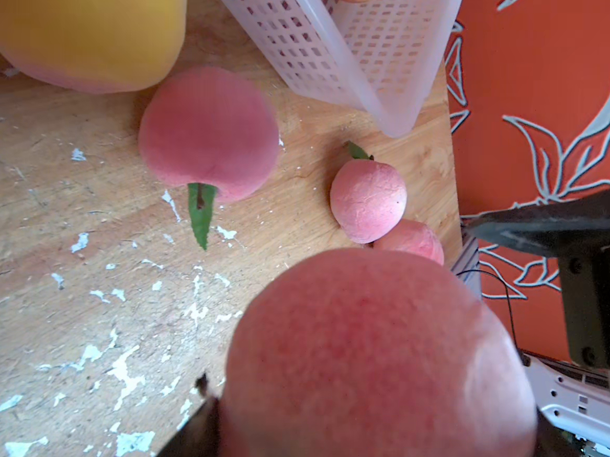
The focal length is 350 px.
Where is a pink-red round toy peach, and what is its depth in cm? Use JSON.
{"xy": [378, 401], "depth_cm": 6.6}
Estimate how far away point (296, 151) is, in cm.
31.7
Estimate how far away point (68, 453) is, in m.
0.193
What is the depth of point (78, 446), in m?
0.196
